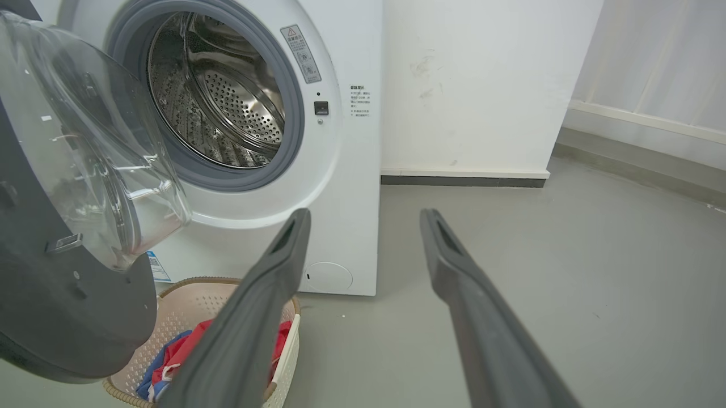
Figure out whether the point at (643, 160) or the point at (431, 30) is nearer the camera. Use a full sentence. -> In this photo, of the point at (431, 30) and the point at (643, 160), the one closer to the camera is the point at (431, 30).
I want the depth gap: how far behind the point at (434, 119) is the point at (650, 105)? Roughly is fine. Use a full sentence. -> The range offset of the point at (650, 105) beyond the point at (434, 119) is 17 centimetres.
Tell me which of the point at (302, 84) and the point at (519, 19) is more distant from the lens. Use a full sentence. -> Of the point at (302, 84) and the point at (519, 19), the more remote from the camera is the point at (519, 19).
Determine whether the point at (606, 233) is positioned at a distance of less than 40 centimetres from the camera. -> No
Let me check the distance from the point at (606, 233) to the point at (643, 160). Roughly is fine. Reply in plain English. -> Straight-line distance, the point at (606, 233) to the point at (643, 160): 64 centimetres.
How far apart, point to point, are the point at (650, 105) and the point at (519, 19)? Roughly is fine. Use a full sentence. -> The estimated distance from the point at (519, 19) to the point at (650, 105) is 90 centimetres.
